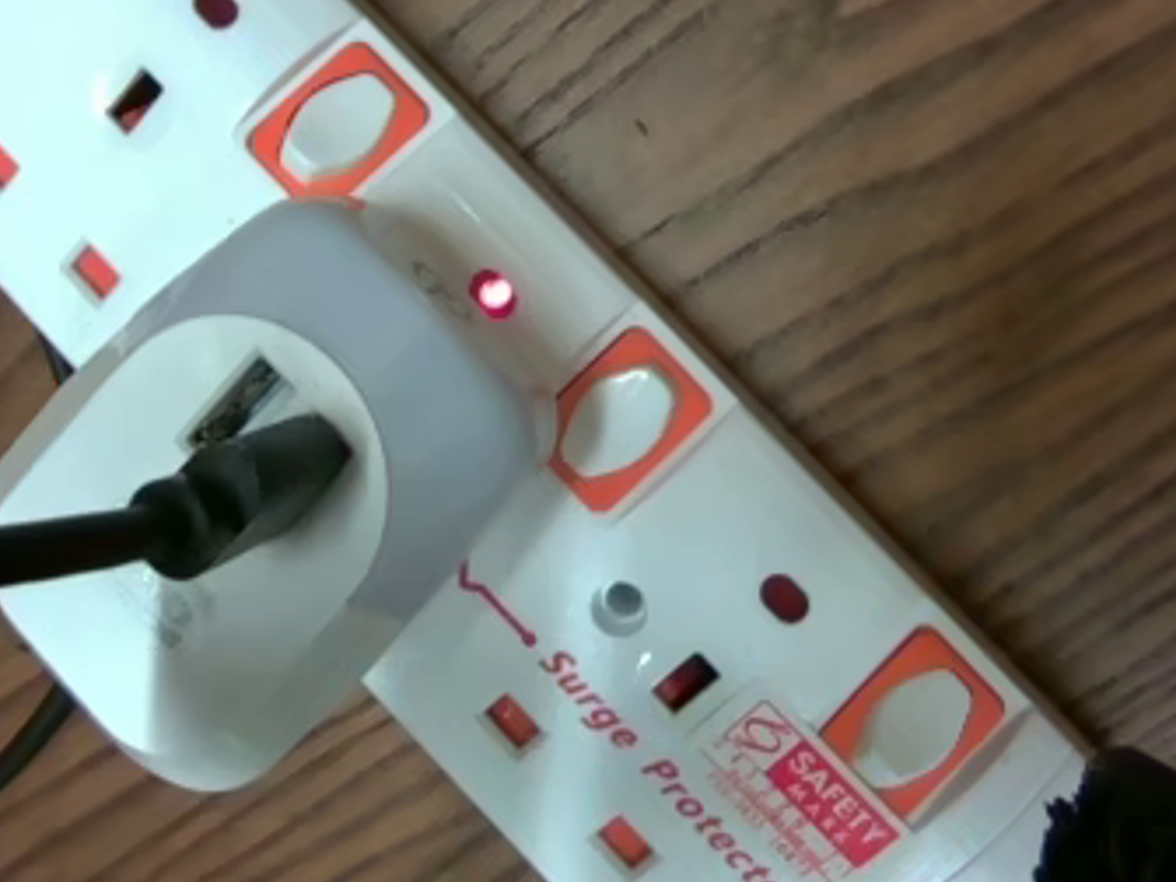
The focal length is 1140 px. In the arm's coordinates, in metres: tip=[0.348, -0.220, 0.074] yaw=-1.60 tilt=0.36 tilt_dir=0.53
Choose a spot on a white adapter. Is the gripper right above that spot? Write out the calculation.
White adapter: pixel (211, 659)
Going straight down, the gripper lands at: (609, 603)
Error right in the image: about -0.040 m
Error up in the image: about 0.001 m
Image right, in the arm's axes = (cos(yaw), sin(yaw)) = (cos(-1.60), sin(-1.60)) = (-0.029, -1.000)
Image up, in the arm's axes = (-sin(yaw), cos(yaw)) = (1.000, -0.029)
Move = error right * image right + error up * image up = -0.040 * (-0.029, -1.000) + 0.001 * (1.000, -0.029) = (0.002, 0.040) m
New position = tip + move = (0.348, -0.220) + (0.002, 0.040) = (0.350, -0.180) m
Length of the move = sqrt(0.002^2 + 0.040^2) = 0.040 m
Lined up (within 0.02 m)? 0.040 >= 0.02, so no
